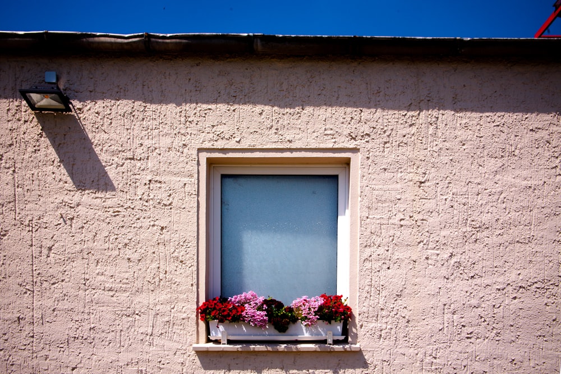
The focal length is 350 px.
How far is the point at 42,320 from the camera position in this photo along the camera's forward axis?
9.32 ft

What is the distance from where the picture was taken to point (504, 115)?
2.88m

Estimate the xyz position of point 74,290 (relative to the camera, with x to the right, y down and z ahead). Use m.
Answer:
(-1.65, 0.83, 2.84)

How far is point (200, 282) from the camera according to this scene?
285 centimetres

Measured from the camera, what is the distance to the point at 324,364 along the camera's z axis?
2.84 m

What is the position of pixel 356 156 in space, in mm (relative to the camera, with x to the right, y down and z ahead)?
(617, -248, 2873)

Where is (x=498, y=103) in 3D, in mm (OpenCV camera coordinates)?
(1778, -684, 2887)

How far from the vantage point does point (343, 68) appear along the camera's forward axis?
9.58 feet

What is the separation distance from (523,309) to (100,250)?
3.41 m

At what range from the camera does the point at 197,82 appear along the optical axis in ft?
9.57

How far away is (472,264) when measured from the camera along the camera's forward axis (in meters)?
2.82

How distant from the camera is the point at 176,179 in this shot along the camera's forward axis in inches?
112

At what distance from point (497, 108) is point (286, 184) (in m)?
1.84

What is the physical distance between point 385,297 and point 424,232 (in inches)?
23.8

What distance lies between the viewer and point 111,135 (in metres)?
2.89

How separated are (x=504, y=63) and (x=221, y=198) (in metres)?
2.60

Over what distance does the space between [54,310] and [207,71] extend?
2287mm

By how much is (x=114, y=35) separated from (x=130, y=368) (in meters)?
2.64
